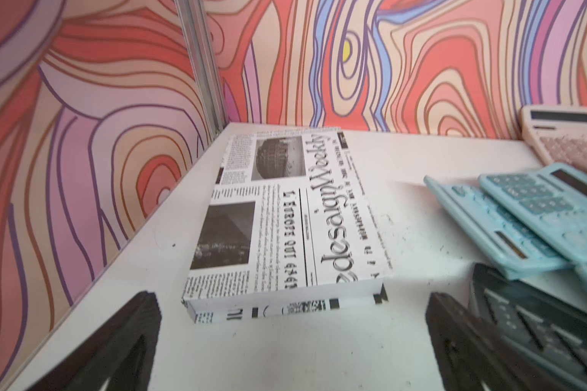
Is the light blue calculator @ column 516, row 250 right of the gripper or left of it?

right

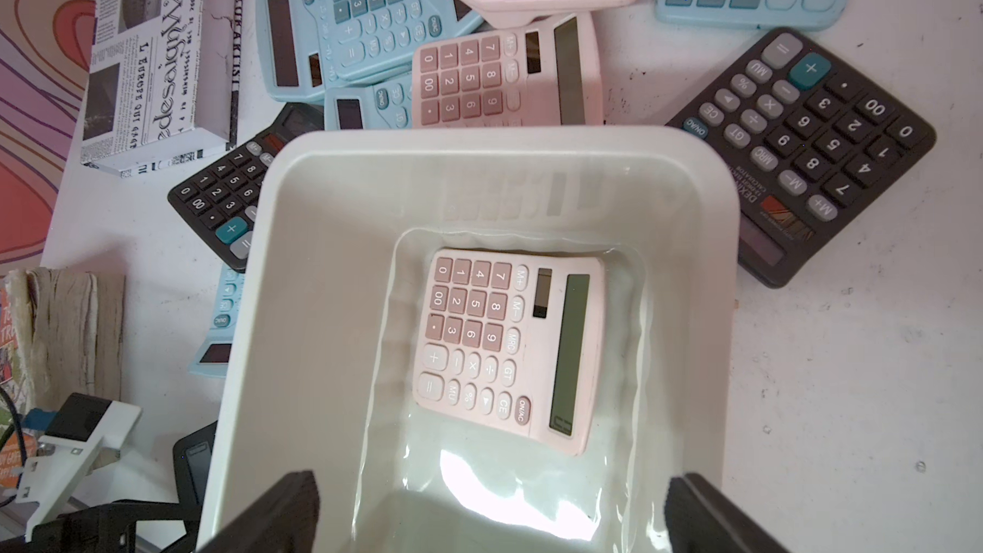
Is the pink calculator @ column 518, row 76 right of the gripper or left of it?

right

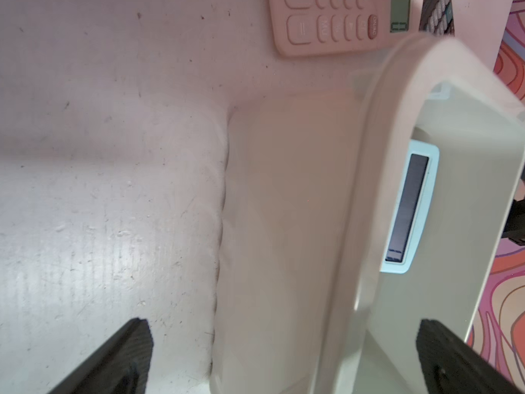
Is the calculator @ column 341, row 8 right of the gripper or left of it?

right

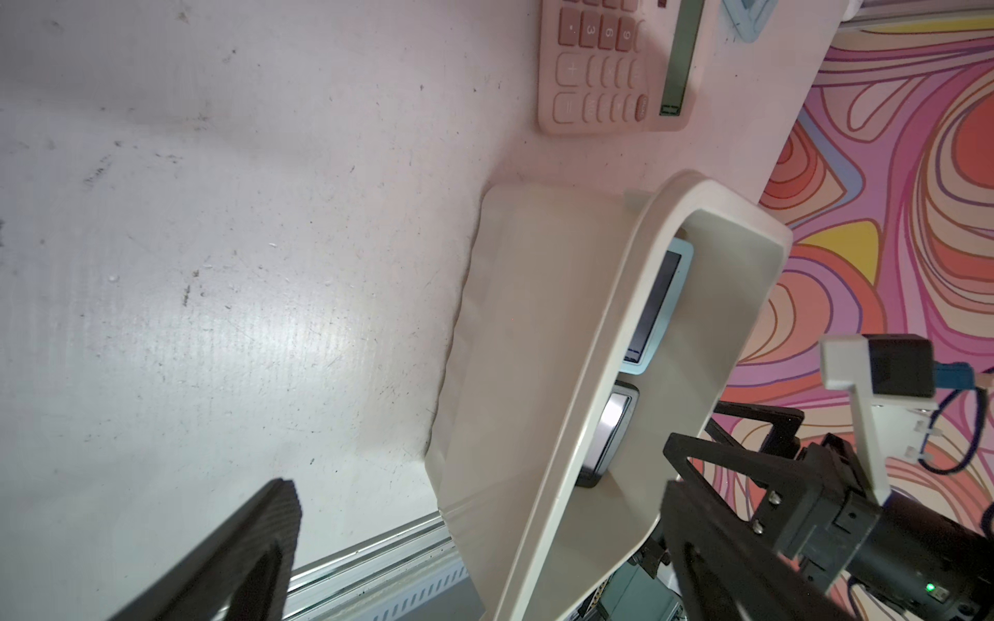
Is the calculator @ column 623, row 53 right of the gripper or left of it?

right

